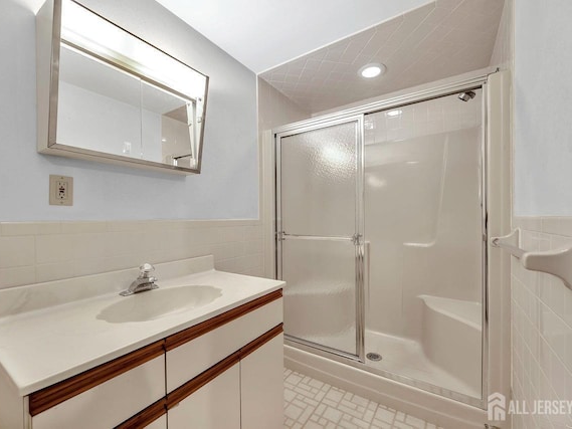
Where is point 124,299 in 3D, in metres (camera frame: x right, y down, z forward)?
(-0.65, 0.35, 1.02)

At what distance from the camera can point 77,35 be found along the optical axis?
97 cm

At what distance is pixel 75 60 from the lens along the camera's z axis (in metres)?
0.97

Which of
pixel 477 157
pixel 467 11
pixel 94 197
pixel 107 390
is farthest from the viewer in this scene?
pixel 477 157

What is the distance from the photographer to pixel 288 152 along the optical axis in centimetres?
196

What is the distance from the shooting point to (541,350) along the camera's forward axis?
0.71 m

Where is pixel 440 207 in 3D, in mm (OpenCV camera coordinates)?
(1229, -56, 1940)

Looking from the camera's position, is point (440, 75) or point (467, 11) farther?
point (440, 75)

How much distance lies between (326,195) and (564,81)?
4.34 feet

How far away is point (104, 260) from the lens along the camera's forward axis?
1.06 m

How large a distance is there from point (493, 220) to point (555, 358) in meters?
0.71

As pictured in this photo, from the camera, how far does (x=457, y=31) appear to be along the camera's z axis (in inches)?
54.4

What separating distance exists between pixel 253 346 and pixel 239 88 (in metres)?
1.61

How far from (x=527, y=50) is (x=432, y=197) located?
1.27m

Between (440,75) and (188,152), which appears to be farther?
(440,75)

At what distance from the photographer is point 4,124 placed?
2.77ft

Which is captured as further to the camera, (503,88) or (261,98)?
(261,98)

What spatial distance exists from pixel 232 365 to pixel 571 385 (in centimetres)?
92

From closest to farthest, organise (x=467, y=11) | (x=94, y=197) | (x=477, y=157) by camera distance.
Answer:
1. (x=94, y=197)
2. (x=467, y=11)
3. (x=477, y=157)

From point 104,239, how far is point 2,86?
60 cm

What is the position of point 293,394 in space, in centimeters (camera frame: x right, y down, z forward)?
(5, 113, 156)

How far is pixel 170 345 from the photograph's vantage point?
0.73m

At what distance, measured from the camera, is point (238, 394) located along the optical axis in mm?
942
